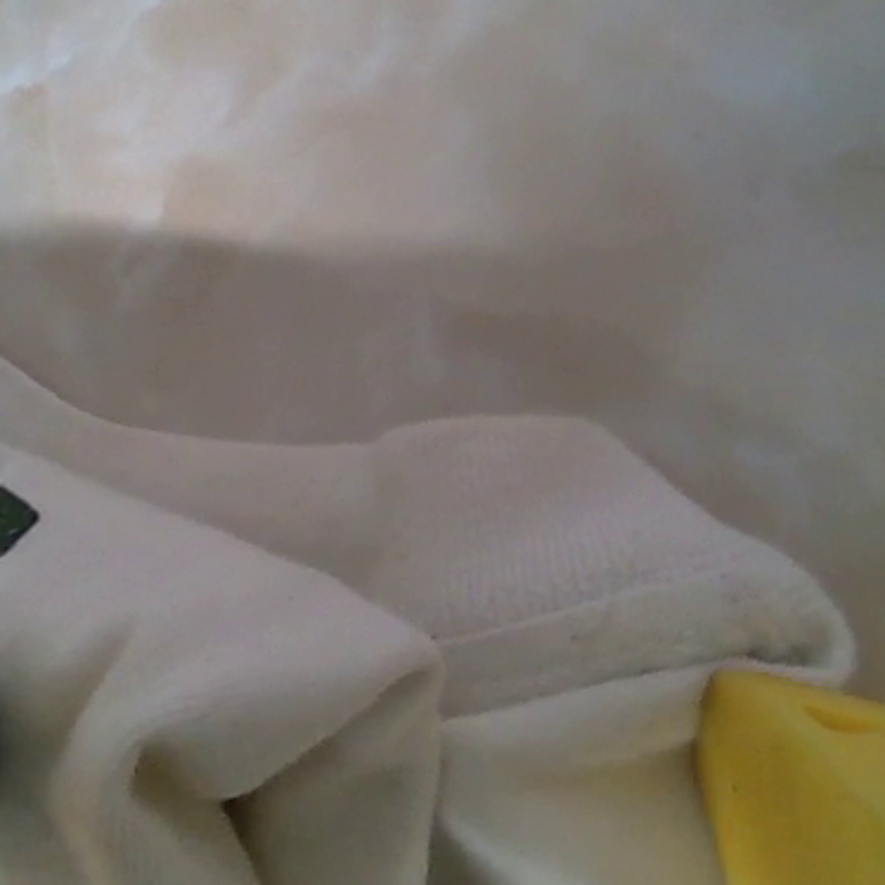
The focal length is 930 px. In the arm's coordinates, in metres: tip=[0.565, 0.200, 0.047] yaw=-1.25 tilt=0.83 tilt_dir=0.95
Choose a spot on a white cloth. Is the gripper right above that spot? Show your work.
White cloth: pixel (578, 595)
Spot straight below the gripper: (340, 721)
Error right in the picture ≈ 0.020 m
Error up in the picture ≈ 0.012 m
Picture right, in the arm's axes = (cos(yaw), sin(yaw)) = (cos(-1.25), sin(-1.25)) = (0.315, -0.949)
Picture up, in the arm's axes = (-sin(yaw), cos(yaw)) = (0.949, 0.315)
Move = error right · picture right + error up · picture up = 0.020 · (0.315, -0.949) + 0.012 · (0.949, 0.315) = (0.018, -0.015) m
Target = tip + move = (0.565, 0.200) + (0.018, -0.015) = (0.583, 0.185) m
Distance to move = √(0.018² + (-0.015)²) = 0.023 m
Lined up (within 0.02 m)? 0.023 ≥ 0.02, so no
